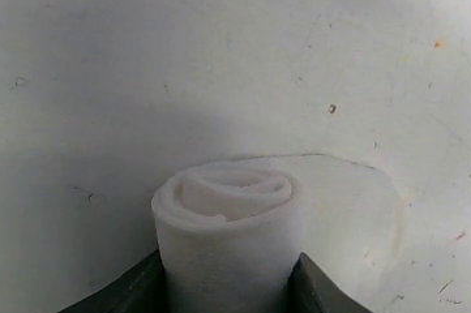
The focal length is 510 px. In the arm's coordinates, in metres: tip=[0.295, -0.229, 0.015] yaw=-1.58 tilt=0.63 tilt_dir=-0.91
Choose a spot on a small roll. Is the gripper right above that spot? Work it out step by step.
Small roll: at (231, 219)
Spot straight below the gripper: (225, 260)
Offset right in the picture ≈ -0.004 m
Offset up in the picture ≈ 0.022 m
Picture right, in the arm's axes = (cos(yaw), sin(yaw)) = (cos(-1.58), sin(-1.58)) = (-0.009, -1.000)
Picture up, in the arm's axes = (-sin(yaw), cos(yaw)) = (1.000, -0.009)
Move = offset right × picture right + offset up × picture up = -0.004 × (-0.009, -1.000) + 0.022 × (1.000, -0.009) = (0.022, 0.004) m
Goal = tip + move = (0.295, -0.229) + (0.022, 0.004) = (0.317, -0.225) m
Length of the move = √(0.022² + 0.004²) = 0.022 m
Lined up (within 0.02 m)? 0.022 ≥ 0.02, so no
